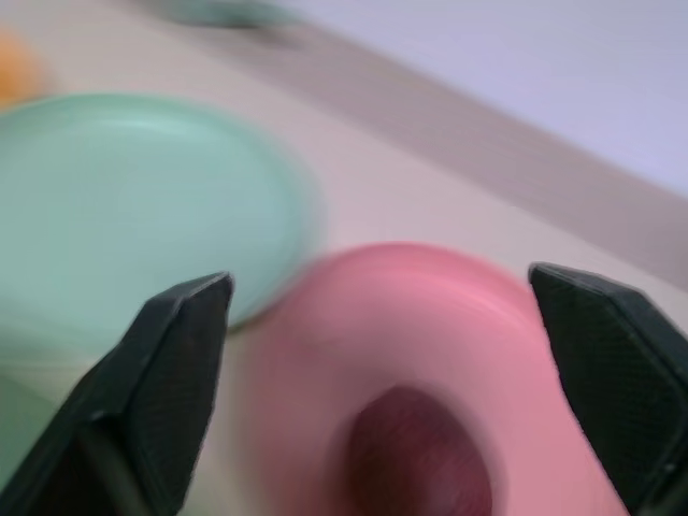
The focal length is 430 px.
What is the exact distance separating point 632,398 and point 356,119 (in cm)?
37.4

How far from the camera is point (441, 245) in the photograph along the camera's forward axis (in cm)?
30.3

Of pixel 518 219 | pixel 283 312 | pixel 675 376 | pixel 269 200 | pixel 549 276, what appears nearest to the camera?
pixel 675 376

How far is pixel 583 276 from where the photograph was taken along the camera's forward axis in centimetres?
8.5

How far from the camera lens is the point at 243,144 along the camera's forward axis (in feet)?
0.988

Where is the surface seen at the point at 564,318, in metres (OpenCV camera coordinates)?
(0.047, 0.013, 0.086)

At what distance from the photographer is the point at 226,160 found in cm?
29.8

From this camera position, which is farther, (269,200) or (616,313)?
(269,200)

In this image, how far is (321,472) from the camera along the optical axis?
0.166 m

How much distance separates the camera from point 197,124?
0.305m

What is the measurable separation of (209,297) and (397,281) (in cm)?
18.2

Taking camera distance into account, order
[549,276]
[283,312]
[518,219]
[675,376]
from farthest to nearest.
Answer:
[518,219], [283,312], [549,276], [675,376]

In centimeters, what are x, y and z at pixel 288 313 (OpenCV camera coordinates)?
(-2.5, 2.9, 21.7)

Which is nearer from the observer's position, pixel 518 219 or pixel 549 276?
pixel 549 276

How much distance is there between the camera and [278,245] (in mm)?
249

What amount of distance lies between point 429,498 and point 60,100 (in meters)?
0.314

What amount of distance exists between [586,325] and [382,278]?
0.578 feet

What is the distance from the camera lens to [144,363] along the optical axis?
0.061m

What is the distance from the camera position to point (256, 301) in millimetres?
213

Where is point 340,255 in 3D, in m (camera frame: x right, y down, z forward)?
(0.001, -0.001, 0.247)

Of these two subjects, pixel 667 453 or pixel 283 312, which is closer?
pixel 667 453

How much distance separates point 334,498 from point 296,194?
0.179m
